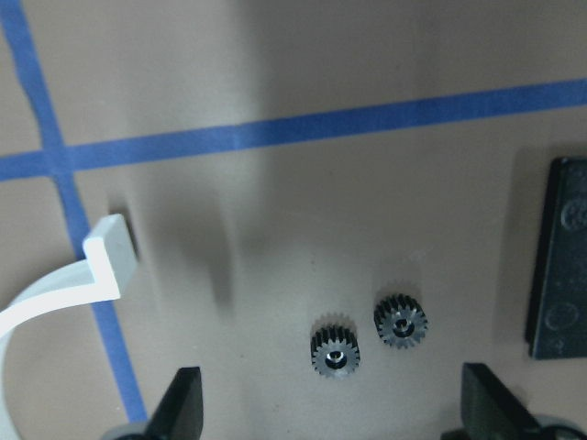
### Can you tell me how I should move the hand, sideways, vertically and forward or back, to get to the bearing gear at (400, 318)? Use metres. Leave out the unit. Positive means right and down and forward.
0.032, -0.014, 0.022

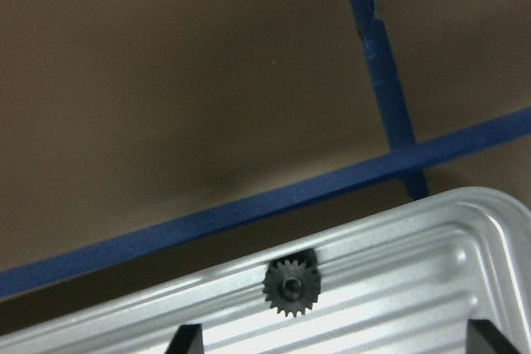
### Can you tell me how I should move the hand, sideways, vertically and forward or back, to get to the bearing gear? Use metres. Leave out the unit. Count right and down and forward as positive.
-0.014, -0.017, 0.003

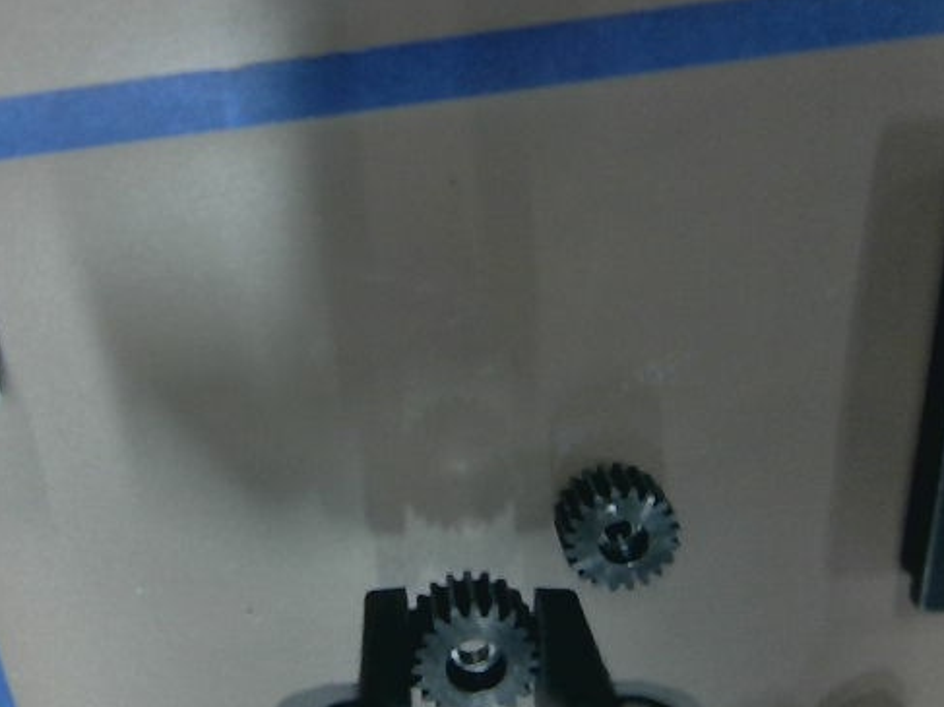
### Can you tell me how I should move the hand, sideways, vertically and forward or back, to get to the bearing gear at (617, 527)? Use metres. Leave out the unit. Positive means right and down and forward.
0.028, -0.018, 0.011

